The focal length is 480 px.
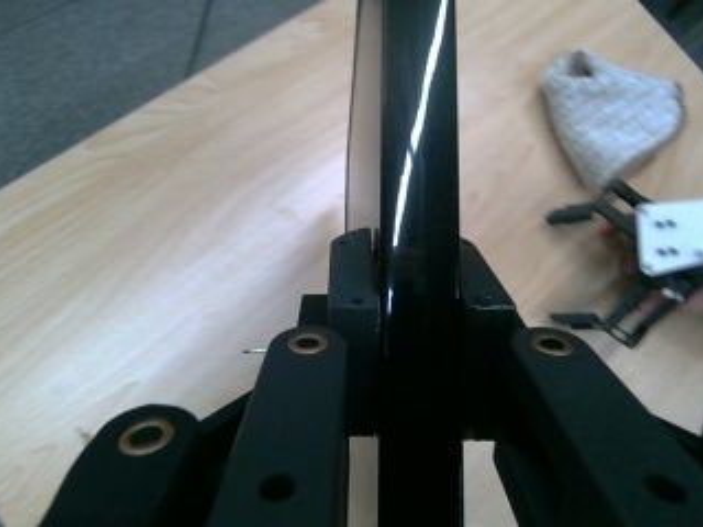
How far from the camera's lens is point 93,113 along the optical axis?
1080 mm

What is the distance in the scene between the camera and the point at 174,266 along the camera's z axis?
0.40m

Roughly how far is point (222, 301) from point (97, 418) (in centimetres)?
12.9

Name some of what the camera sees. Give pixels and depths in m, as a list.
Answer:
- board (418,165): 0.082 m

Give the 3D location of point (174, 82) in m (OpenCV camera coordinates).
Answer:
(-0.421, -0.432, 1.131)

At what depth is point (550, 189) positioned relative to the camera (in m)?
0.48

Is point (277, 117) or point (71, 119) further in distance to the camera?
point (71, 119)

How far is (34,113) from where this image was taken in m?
1.05

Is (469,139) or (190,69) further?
(190,69)

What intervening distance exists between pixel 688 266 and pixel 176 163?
0.42 m

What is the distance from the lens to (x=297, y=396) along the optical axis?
0.06 metres

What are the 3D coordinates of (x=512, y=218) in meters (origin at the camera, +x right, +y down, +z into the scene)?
(0.157, -0.044, 0.464)

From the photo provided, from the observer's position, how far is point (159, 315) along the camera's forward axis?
390 millimetres

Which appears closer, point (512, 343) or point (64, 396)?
point (512, 343)

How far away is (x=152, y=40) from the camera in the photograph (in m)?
1.14

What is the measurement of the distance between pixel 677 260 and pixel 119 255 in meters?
0.43

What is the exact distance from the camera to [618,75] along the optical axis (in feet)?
1.52

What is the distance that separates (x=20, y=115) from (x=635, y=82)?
1178 millimetres
